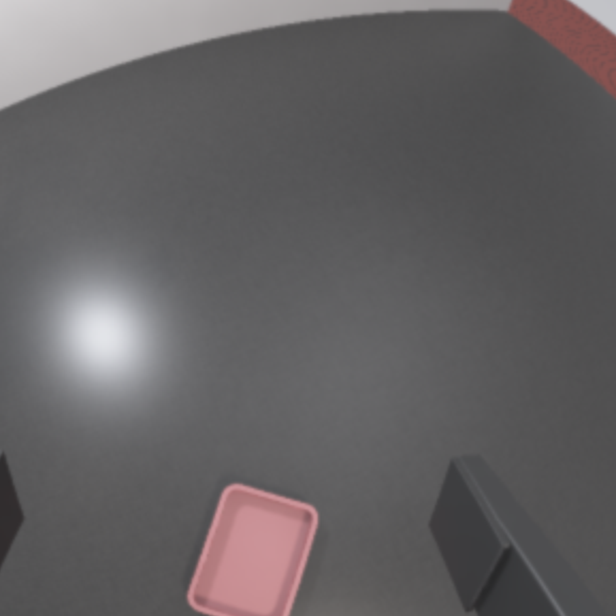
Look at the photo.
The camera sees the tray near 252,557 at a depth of 34.9 cm.
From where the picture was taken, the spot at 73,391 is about 39.6 cm away.
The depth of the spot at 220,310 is 46.1 cm.
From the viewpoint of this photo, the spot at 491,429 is 44.1 cm away.
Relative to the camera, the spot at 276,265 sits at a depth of 49.7 cm.
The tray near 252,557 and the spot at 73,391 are 22.8 cm apart.
